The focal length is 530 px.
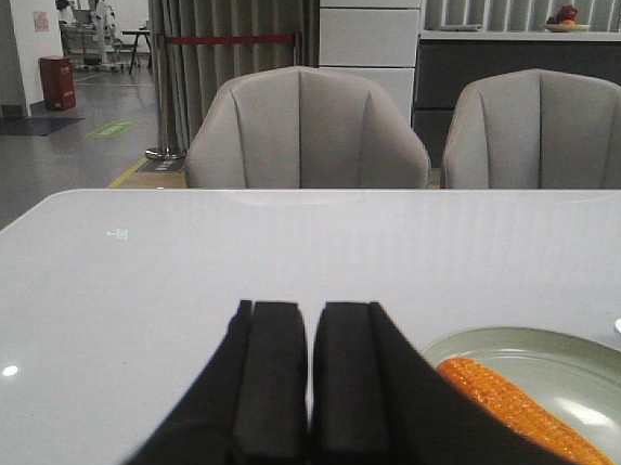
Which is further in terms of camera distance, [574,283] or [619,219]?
[619,219]

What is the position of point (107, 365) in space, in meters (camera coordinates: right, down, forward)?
(-0.165, 0.108, 0.439)

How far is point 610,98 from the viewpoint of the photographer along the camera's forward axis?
44.65 inches

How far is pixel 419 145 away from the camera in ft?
3.535

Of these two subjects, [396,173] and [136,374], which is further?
[396,173]

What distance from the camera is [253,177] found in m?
1.129

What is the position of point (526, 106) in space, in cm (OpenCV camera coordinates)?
(47.8, -27.9, 117.4)

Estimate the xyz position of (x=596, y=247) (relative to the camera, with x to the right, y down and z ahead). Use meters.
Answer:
(0.357, 0.019, 0.669)

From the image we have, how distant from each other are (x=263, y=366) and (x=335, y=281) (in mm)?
493

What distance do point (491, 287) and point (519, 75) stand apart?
802mm

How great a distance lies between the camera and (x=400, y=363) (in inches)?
3.48

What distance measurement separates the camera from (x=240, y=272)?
0.599m

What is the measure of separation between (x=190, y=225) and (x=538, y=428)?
1.722 ft

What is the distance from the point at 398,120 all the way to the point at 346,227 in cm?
45.8

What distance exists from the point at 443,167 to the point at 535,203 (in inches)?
11.12

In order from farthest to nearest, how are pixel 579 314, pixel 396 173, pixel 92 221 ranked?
pixel 396 173 → pixel 92 221 → pixel 579 314

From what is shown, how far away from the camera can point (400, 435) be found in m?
0.074

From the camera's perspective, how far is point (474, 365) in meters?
0.371

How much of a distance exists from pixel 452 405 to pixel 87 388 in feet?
1.304

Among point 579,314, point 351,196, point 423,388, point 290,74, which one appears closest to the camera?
point 423,388

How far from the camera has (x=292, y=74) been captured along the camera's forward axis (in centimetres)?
116.0

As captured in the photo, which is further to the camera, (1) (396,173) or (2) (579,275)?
(1) (396,173)

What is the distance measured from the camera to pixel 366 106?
1125 millimetres
